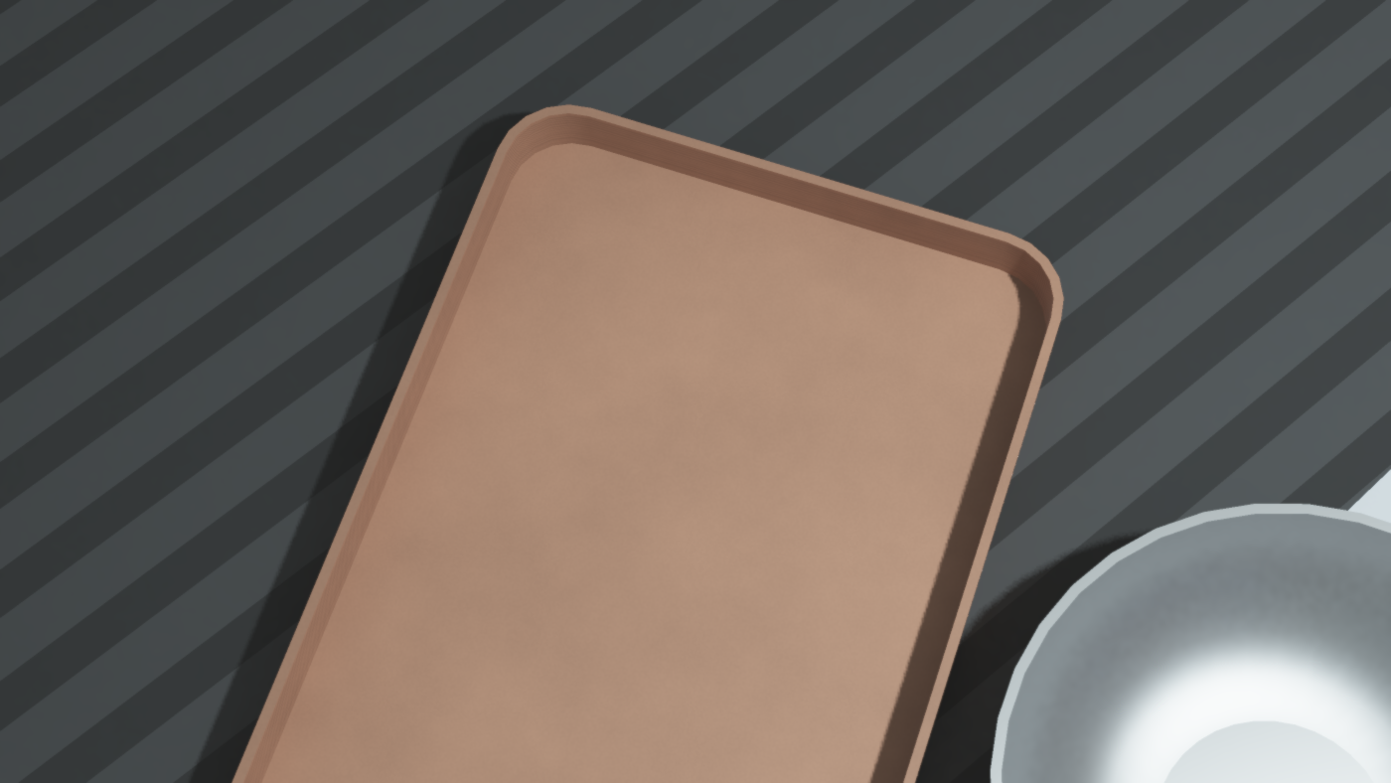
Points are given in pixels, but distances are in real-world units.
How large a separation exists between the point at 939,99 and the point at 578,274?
0.135m

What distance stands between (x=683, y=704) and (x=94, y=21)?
309 mm

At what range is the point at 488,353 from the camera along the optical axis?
81.5 cm

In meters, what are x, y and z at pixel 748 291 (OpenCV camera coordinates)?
(0.017, -0.032, 0.823)

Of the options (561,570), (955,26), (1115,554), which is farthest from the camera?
(955,26)

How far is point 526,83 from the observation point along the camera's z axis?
85.6cm

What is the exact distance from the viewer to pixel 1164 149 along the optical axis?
84.5cm

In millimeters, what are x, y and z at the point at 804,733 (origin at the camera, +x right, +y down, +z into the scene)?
(32, 102, 767)

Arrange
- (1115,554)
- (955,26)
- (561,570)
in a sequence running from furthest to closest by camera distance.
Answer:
(955,26), (561,570), (1115,554)

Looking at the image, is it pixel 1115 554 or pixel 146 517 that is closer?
pixel 1115 554

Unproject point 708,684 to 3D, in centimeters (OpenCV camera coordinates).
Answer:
(0.4, 8.8, 77.3)

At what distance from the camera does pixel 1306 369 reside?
0.815 meters

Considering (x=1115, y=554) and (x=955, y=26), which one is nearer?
(x=1115, y=554)

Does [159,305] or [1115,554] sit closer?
[1115,554]

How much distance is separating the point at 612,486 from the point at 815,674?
86 mm

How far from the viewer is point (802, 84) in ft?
2.805

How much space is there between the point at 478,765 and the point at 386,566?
0.069 meters

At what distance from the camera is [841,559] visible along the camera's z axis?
788mm

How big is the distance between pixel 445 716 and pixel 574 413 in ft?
0.342

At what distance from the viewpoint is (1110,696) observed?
0.760m

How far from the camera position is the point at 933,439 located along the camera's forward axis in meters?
0.803

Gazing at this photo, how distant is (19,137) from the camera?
2.787 ft

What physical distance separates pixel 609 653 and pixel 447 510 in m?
0.068
